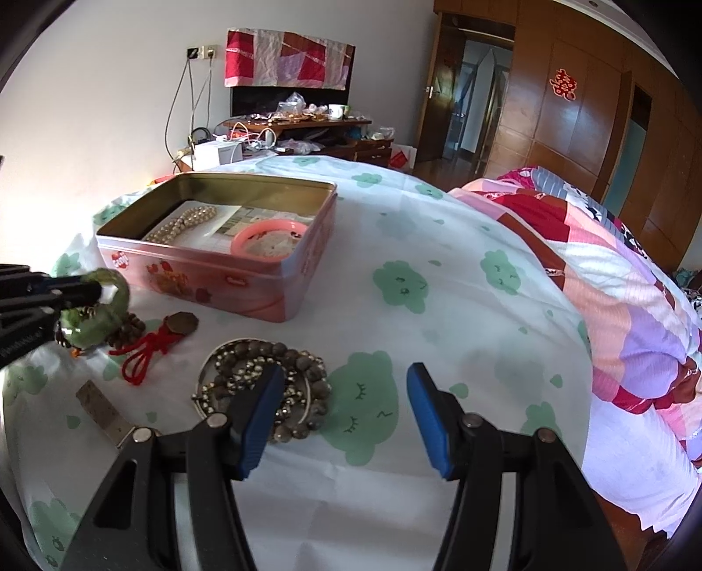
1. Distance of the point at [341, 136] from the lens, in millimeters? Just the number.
1574
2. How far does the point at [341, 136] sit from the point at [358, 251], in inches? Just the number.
66.6
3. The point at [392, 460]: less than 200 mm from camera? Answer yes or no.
Yes.
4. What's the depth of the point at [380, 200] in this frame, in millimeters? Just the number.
336
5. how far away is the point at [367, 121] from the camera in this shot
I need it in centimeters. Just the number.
147.0
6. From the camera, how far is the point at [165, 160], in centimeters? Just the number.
109.0
